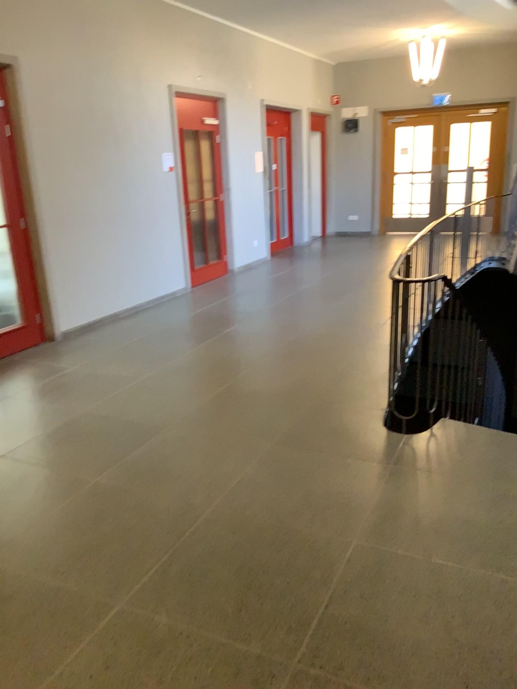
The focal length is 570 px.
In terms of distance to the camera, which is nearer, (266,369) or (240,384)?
(240,384)

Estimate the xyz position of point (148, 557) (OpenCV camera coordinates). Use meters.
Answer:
(-0.45, 0.90, 2.35)

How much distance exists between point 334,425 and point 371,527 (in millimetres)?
1026

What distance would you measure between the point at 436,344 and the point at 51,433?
2383 millimetres

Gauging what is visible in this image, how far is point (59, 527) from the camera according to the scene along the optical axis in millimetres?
2572

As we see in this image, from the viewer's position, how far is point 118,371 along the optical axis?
455 centimetres

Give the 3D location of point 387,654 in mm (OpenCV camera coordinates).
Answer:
(419, 1020, 1843)

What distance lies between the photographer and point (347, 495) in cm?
273

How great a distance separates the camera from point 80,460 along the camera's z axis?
317 centimetres

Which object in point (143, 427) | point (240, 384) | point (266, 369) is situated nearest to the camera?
point (143, 427)

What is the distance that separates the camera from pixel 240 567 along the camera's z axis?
7.43 feet

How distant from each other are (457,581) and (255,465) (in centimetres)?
119

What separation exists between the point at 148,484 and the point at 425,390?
1.63m

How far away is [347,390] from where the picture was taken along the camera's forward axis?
4.00 metres

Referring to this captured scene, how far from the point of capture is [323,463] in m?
3.03

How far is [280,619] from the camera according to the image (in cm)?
200

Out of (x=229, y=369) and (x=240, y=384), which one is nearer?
(x=240, y=384)

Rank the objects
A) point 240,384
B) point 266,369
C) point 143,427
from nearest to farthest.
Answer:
point 143,427, point 240,384, point 266,369

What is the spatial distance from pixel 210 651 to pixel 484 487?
60.5 inches

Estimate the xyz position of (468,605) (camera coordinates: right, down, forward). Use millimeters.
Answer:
(745, 948, 2021)

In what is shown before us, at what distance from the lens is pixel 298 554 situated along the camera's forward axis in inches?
91.7

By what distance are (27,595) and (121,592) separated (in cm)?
36
